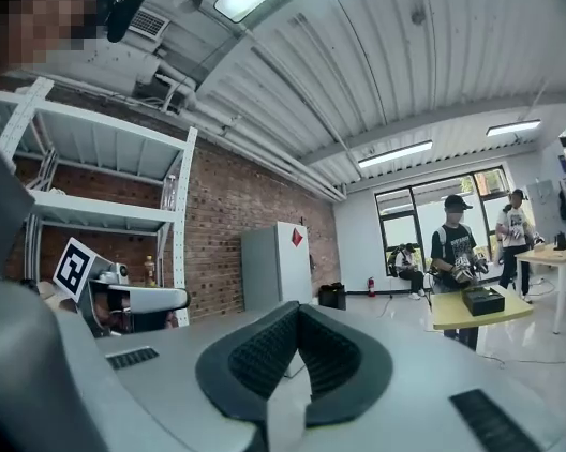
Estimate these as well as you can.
Operator: Let me know the depth of the spot at <446, 182>.
Robot: 2.64m.
Operator: how far is it the spot at <254, 176> to the spot at <370, 258>
Robot: 3.18m.
Operator: How far off is the spot at <247, 89> from the spot at <261, 166>?
Robot: 1.04m.
